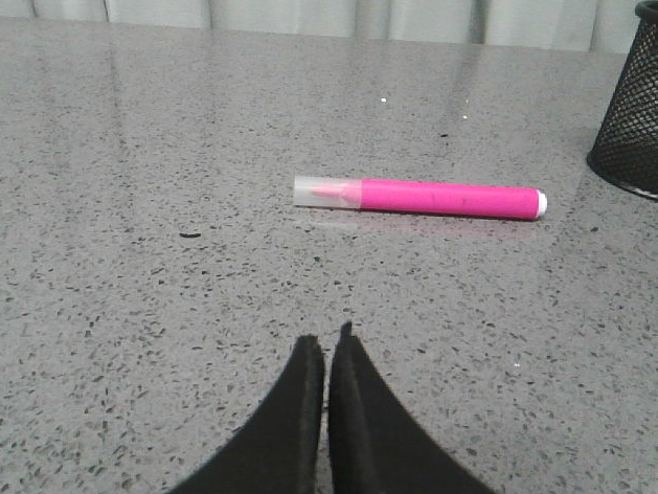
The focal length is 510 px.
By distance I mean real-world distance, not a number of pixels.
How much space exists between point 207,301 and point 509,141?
0.822 feet

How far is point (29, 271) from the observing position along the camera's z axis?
0.214m

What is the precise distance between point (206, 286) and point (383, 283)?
0.074 meters

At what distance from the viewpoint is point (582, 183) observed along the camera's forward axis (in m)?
0.310

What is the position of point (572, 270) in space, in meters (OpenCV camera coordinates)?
(0.111, 0.011, 0.238)

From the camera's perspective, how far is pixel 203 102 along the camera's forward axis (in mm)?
382

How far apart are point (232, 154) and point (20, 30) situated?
34.4 centimetres

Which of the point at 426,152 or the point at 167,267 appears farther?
the point at 426,152

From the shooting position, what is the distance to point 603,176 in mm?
315

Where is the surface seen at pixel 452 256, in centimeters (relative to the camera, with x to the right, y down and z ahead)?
(5.8, 0.5, 24.2)

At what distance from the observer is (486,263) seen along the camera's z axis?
23.9 cm

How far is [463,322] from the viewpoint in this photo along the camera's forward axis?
0.205 metres

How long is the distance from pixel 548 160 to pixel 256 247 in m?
0.210

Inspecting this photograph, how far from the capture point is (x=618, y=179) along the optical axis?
30.7 cm

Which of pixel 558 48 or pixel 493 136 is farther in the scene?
pixel 558 48

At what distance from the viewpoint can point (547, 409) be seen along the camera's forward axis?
174 millimetres

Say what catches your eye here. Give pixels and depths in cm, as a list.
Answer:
- bin (632, 111): 29.0 cm
- pen (418, 195): 26.2 cm

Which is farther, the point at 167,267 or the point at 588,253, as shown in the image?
the point at 588,253
